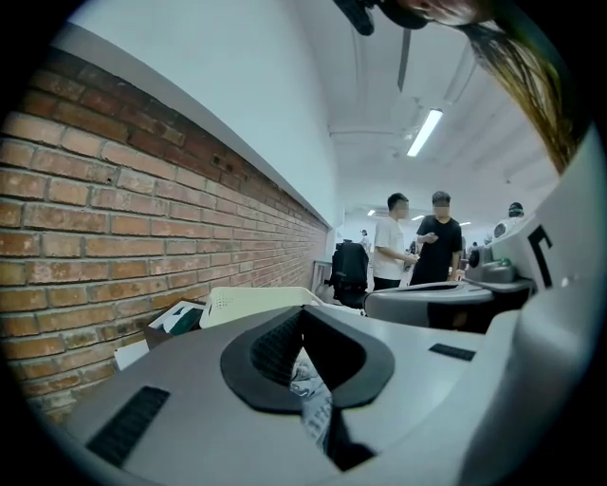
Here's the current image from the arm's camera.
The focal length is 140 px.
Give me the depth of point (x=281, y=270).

Somewhere near 1197 millimeters.

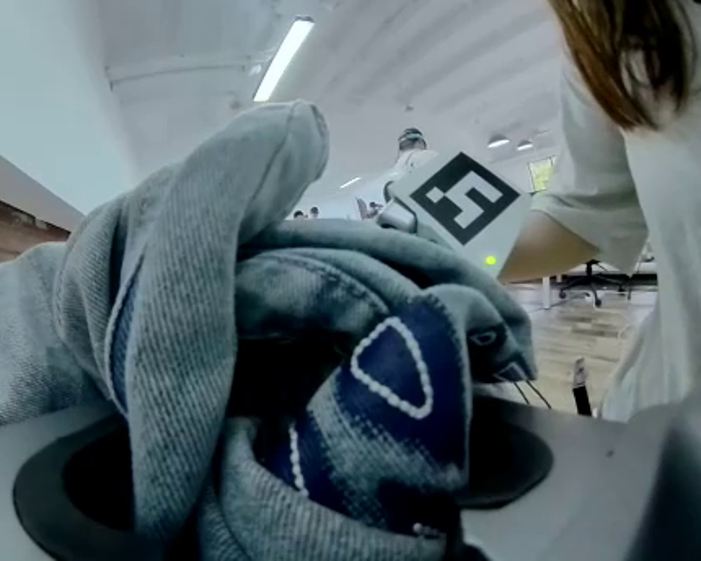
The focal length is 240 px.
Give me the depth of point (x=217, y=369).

Somewhere near 58 millimeters.

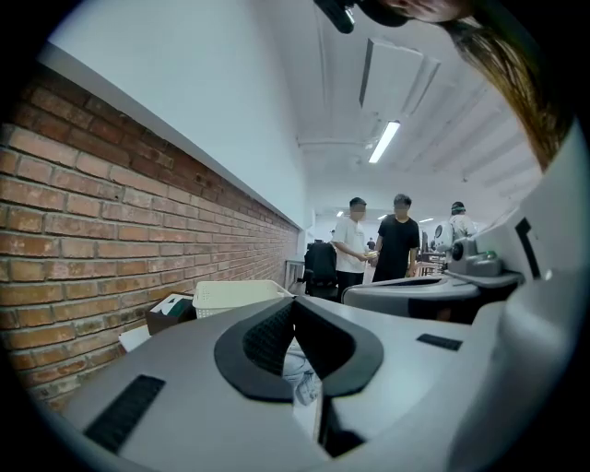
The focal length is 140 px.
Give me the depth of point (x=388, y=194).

Somewhere near 3378 millimeters.

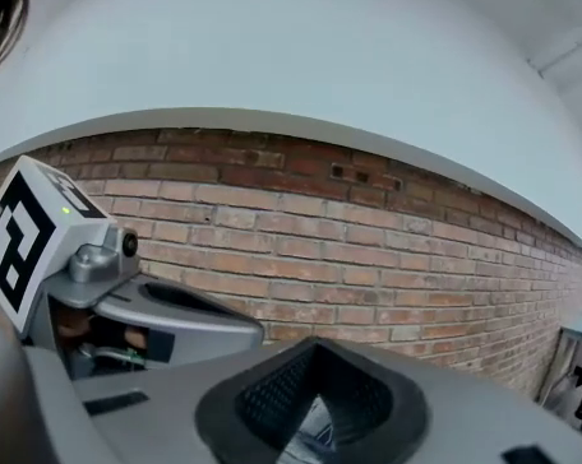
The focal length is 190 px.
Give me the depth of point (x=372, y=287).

Somewhere near 509 millimeters.

